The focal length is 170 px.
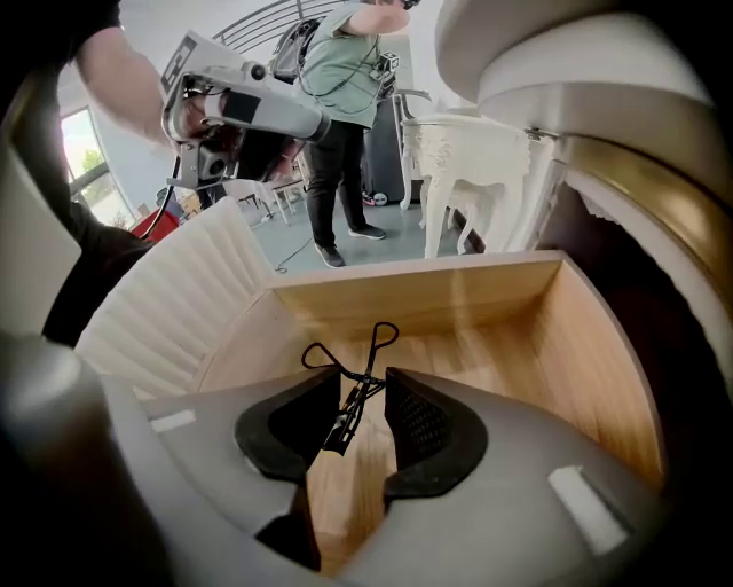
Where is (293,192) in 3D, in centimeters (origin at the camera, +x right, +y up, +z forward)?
(-102.5, 135.5, 212.8)

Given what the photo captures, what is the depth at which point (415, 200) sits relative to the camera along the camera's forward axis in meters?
1.611

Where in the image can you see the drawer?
(504, 355)

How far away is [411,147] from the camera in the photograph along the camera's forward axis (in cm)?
91.8

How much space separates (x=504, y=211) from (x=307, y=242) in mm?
1345

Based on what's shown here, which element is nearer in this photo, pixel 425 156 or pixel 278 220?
pixel 425 156

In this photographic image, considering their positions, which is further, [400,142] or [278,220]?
[278,220]

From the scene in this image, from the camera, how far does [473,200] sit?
2.587 feet

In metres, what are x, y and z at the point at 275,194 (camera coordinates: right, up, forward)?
(-0.969, 1.000, 1.571)

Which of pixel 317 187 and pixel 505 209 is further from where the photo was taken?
pixel 317 187

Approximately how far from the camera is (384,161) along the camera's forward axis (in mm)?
1375

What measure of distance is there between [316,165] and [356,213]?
49.0cm

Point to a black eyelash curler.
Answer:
[338, 430]

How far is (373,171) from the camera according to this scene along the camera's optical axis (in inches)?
58.07

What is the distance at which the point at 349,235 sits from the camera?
1.349 meters

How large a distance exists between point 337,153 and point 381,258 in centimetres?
66.4

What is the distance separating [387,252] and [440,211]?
558mm

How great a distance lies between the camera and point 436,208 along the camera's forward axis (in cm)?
61.2

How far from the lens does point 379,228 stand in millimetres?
1292
